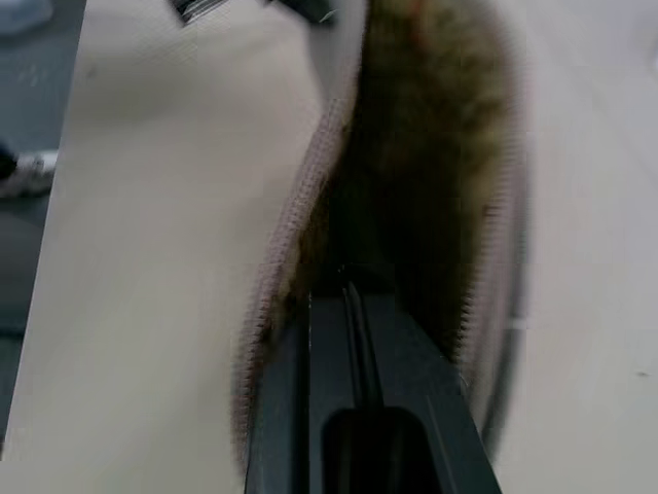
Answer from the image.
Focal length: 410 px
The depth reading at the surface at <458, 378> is 6.3 cm.
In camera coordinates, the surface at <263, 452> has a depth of 5.6 cm.
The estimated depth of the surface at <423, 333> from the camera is 7.0 cm.
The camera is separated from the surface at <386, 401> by 5.9 cm.
